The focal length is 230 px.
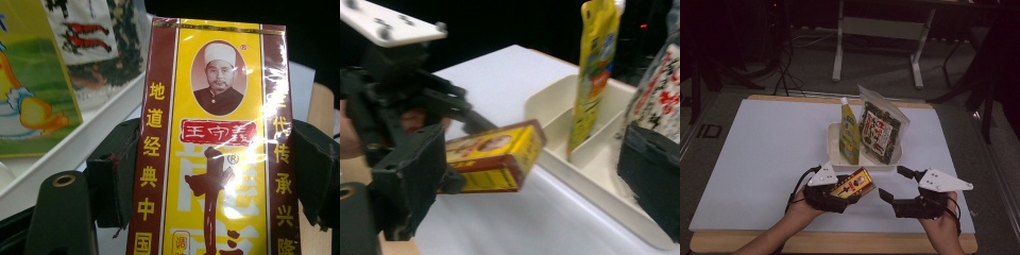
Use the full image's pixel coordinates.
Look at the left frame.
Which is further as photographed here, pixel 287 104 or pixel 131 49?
pixel 131 49

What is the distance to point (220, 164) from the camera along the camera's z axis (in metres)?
0.074

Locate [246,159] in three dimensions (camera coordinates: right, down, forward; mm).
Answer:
(25, 11, 74)

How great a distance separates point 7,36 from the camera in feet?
0.450

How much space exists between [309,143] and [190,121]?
0.039 meters

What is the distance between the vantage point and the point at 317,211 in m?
0.064

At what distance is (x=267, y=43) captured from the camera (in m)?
0.086

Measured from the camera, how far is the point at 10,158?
0.211 meters

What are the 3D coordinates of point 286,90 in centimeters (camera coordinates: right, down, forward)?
(4.3, -1.3, 8.1)

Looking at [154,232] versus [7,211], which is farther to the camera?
[7,211]

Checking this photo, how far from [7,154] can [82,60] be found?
0.102m

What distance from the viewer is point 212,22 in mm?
89

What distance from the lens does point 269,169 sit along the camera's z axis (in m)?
0.073

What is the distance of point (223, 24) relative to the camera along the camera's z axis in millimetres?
89

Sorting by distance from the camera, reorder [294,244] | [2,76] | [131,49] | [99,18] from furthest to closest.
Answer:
[131,49], [99,18], [2,76], [294,244]

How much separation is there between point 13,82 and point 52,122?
0.122 feet

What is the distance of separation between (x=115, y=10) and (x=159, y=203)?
0.637 feet
